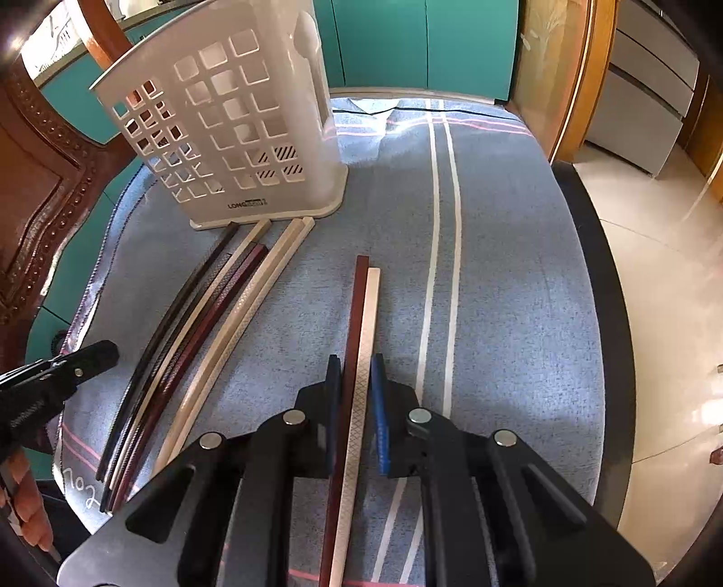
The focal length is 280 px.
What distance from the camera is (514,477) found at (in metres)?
0.051

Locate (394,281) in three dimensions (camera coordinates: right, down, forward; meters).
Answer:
(0.019, -0.006, 0.151)

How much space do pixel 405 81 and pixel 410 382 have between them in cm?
148.1

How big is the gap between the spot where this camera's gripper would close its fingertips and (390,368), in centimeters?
1.4

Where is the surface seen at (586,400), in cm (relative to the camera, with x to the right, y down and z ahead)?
(10.9, 5.1, 9.2)

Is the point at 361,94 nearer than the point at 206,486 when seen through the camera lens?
No

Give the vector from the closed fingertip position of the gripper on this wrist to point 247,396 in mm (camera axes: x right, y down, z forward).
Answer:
(-59, 18, 2)

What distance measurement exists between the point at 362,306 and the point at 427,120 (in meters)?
0.185

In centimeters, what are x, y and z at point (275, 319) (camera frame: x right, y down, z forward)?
(-4.6, 1.5, 15.1)

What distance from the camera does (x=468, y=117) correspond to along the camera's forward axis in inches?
8.20

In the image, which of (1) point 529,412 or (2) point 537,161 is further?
(2) point 537,161

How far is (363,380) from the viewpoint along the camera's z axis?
124mm

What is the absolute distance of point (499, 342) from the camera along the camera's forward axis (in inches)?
4.83

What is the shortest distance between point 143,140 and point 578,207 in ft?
3.643

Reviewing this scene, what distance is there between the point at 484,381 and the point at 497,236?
0.084m

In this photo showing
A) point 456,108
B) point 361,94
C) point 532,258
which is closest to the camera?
point 532,258

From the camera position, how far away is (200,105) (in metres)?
0.107

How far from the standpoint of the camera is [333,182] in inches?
7.00

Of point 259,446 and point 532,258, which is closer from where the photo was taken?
point 259,446

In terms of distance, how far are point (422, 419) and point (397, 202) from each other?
0.138m

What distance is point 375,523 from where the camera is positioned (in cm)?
9.3

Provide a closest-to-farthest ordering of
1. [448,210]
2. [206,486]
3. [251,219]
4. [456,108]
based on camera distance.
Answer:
1. [206,486]
2. [448,210]
3. [251,219]
4. [456,108]

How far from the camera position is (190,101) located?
0.337ft

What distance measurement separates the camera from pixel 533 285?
5.09 inches

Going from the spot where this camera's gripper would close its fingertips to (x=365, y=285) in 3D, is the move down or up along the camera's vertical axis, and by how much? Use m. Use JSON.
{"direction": "up", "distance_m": 0.041}

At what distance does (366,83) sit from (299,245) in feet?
4.692

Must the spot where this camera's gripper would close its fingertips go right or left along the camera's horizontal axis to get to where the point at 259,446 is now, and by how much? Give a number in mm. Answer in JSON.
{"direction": "left", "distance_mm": 29}
